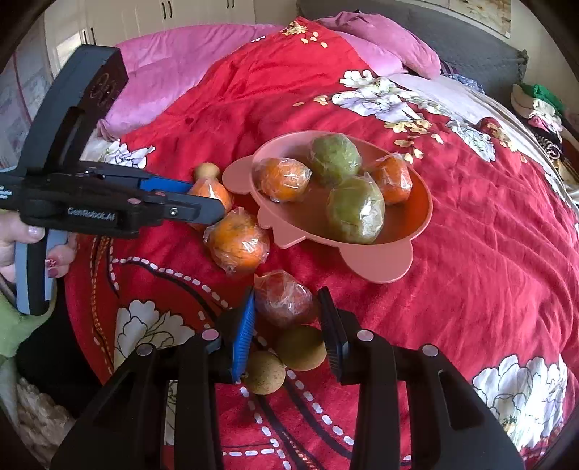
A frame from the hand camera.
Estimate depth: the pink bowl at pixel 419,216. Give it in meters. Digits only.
0.14
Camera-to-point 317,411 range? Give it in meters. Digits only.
0.09
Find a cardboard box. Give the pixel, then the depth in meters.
not in frame
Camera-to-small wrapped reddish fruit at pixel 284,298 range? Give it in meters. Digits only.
0.10
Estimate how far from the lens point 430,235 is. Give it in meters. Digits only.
0.14
